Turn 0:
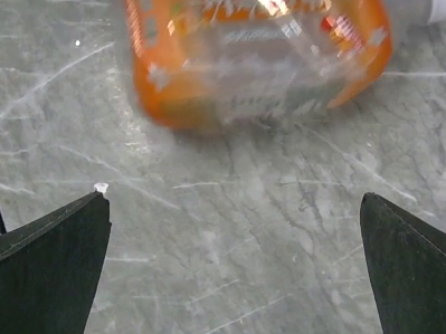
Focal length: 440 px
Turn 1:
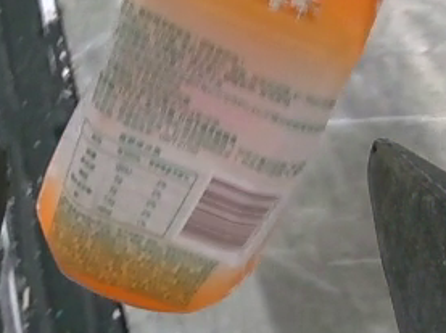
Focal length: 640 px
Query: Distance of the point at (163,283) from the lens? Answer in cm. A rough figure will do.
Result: 19 cm
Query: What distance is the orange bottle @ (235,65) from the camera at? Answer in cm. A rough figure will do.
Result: 14 cm
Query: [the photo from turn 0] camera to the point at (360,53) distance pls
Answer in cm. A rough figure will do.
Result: 23 cm
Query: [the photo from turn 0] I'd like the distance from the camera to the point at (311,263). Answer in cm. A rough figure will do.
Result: 28 cm
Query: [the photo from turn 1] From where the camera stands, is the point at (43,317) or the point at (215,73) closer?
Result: The point at (215,73)
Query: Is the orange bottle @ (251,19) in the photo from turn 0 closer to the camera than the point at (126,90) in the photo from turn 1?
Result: No
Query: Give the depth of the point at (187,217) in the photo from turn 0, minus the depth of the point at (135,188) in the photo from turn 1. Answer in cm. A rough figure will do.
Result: 13 cm
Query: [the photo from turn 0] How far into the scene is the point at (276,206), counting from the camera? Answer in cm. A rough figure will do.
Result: 29 cm
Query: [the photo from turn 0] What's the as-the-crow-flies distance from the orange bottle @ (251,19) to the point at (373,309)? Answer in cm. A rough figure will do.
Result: 19 cm
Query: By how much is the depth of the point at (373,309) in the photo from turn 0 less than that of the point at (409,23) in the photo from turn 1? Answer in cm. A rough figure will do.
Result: 8 cm
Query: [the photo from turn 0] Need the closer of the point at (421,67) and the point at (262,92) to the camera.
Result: The point at (262,92)
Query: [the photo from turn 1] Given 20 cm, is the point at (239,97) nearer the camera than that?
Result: Yes
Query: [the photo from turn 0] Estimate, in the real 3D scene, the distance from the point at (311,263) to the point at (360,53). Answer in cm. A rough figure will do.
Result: 14 cm
